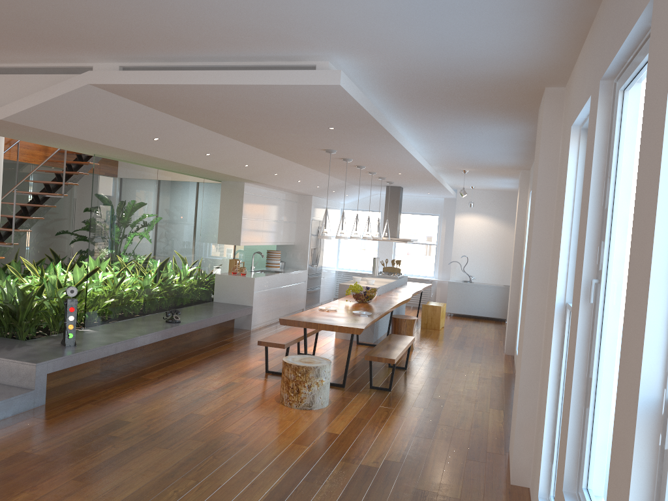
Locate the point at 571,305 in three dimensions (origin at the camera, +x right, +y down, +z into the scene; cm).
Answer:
(128, 30, 312)

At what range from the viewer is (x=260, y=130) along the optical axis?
544cm

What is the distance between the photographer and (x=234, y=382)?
5.96 m

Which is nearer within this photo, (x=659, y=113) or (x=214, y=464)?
(x=659, y=113)

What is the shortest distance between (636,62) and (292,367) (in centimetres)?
398

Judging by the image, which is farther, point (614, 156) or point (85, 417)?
point (85, 417)

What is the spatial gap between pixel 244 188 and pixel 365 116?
4.84 meters

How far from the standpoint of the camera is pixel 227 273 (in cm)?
938

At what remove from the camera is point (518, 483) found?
3.96 metres

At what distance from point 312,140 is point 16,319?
3360 millimetres

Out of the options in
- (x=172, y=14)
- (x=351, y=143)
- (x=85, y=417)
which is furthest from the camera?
(x=351, y=143)

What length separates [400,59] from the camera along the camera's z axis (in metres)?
3.49

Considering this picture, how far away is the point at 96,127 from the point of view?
4.82 m

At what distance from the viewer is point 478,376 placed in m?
7.01

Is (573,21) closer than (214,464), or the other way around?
(573,21)

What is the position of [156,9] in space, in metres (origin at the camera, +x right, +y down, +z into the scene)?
(-0.91, -1.23, 2.95)

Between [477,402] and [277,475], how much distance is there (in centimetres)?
276

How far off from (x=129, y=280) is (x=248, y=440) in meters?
3.34

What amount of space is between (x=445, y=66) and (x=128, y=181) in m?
4.51

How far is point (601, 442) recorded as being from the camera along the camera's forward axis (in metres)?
2.09

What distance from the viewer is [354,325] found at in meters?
5.79

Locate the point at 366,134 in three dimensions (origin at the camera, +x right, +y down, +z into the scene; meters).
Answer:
(0.30, -1.04, 5.18)

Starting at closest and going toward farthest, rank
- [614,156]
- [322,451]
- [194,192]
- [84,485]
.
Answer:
[614,156], [84,485], [322,451], [194,192]
